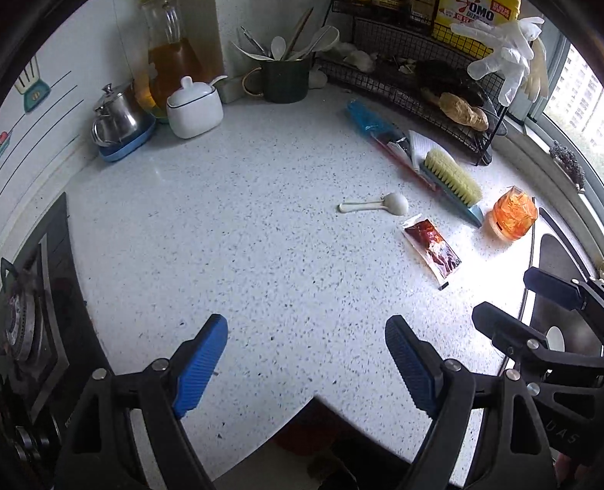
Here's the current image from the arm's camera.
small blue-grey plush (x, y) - not in view
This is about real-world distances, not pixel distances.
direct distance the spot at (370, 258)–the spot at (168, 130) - 14.9 inches
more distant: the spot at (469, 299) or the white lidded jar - the white lidded jar
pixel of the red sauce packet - (432, 248)
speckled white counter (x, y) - (244, 225)
